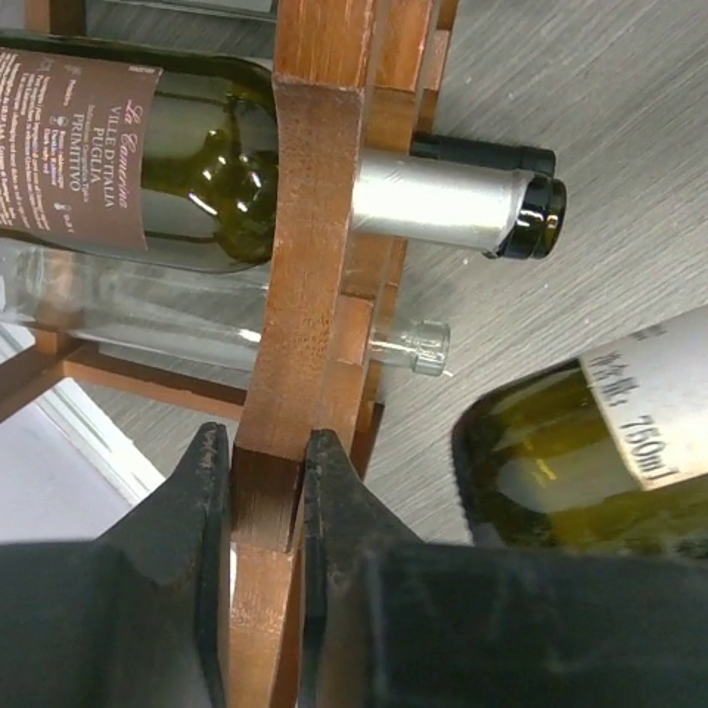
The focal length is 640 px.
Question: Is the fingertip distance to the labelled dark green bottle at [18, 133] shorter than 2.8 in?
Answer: No

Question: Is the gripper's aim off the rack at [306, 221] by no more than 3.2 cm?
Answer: No

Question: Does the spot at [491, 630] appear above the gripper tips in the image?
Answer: No.

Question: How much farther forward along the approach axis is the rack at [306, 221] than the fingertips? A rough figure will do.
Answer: Something like 1 cm.

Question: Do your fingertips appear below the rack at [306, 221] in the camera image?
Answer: Yes.

